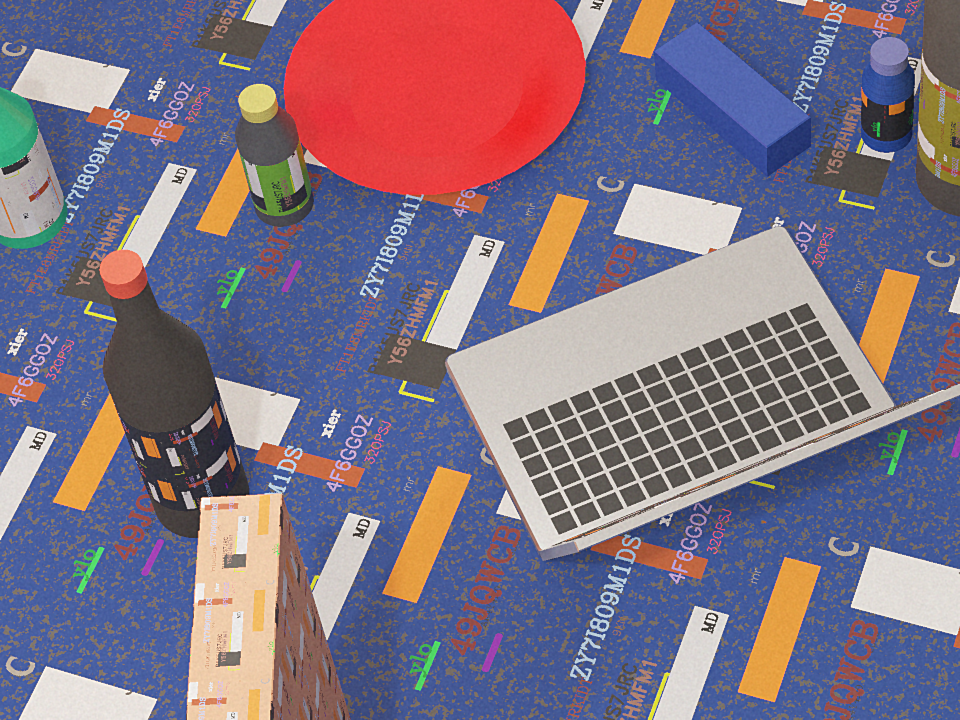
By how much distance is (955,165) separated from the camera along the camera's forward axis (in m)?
2.138

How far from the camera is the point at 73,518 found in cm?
210.8

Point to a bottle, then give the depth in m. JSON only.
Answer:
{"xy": [887, 97], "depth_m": 2.176}

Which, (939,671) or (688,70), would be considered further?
(688,70)

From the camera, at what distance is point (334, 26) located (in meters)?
2.353

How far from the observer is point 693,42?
89.41 inches

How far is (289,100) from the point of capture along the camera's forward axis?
2303mm

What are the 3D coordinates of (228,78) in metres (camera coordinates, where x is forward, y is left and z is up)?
(2.354, 0.220, 0.246)

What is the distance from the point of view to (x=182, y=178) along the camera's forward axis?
2.294m

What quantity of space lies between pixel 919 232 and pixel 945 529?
11.05 inches

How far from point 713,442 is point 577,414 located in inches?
4.31

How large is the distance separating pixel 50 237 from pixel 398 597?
1.551ft

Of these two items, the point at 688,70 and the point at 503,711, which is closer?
the point at 503,711

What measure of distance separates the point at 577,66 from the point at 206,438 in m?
0.516

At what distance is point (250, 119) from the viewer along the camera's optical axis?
215.7cm

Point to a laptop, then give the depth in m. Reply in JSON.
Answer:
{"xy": [671, 392], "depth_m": 2.105}

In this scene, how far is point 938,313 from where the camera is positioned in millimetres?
2137

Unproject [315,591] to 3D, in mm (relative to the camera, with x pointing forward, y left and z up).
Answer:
(2048, 125, -176)

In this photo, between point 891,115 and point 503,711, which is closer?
point 503,711
